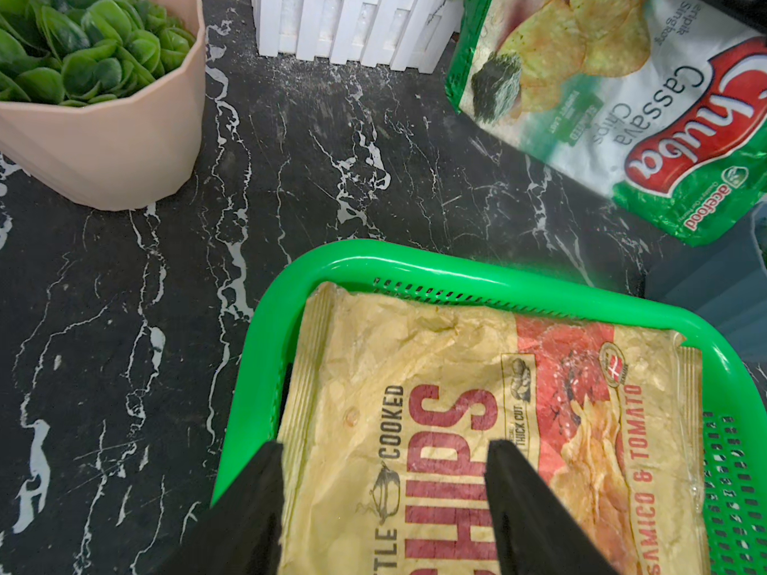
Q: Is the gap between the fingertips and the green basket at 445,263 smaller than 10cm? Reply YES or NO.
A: NO
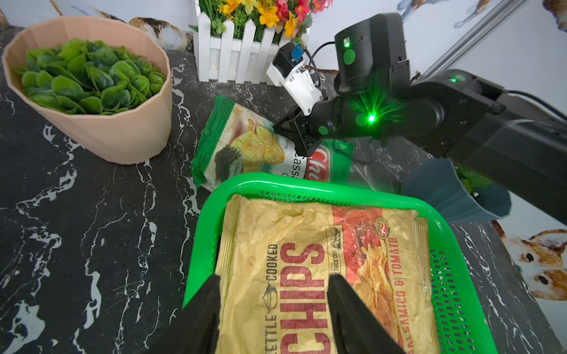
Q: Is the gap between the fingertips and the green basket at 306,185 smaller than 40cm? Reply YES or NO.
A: YES
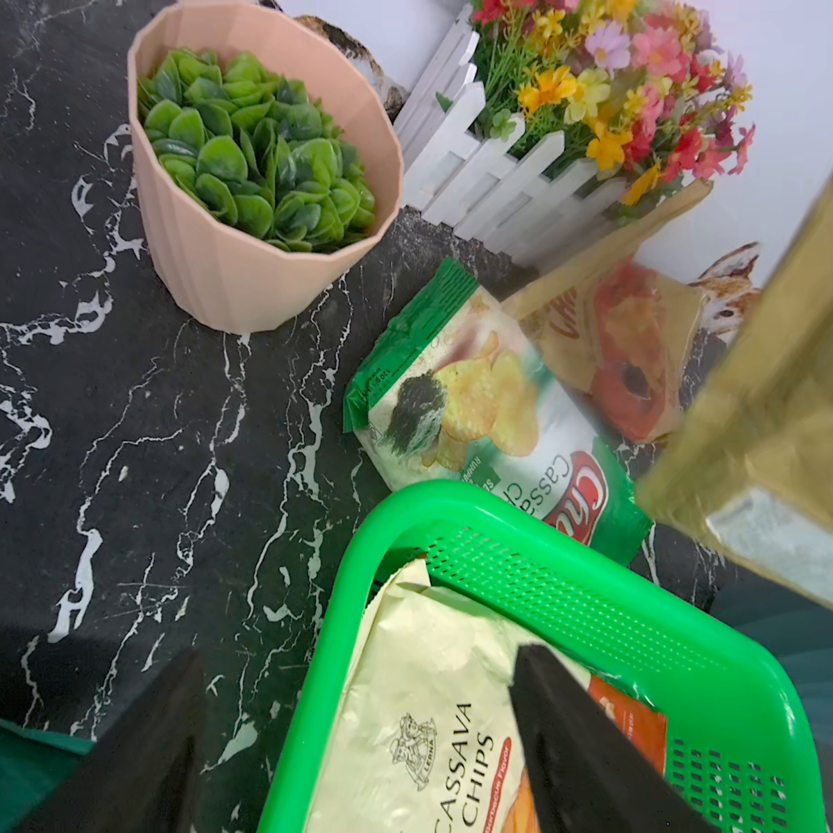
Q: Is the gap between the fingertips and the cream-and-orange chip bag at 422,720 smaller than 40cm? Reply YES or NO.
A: YES
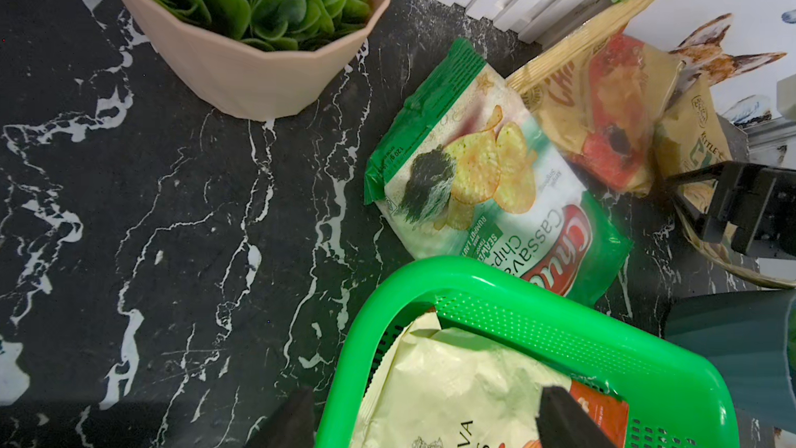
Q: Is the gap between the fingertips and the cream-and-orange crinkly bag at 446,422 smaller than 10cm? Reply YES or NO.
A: NO
